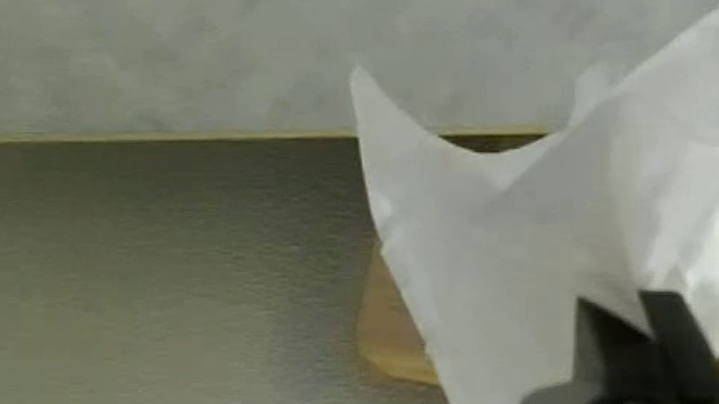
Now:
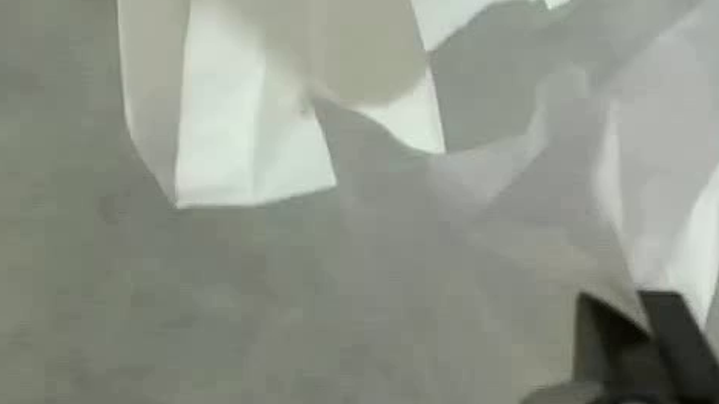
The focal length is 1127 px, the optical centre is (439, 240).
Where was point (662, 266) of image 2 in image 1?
moved
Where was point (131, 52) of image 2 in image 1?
out of view
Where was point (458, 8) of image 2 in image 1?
out of view
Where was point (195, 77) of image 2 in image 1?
out of view
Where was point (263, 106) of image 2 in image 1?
out of view
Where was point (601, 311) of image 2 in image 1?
on the gripper
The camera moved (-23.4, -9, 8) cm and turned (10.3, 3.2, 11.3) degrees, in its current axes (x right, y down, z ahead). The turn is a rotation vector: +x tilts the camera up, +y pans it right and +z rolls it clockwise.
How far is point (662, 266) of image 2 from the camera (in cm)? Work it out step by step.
Match in image 1: it moved, so can't triangulate
Depth by eye ≈ 17.0 cm
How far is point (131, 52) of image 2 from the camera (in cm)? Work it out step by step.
Match in image 1: out of view, so can't triangulate
Depth by eye ≈ 35.5 cm
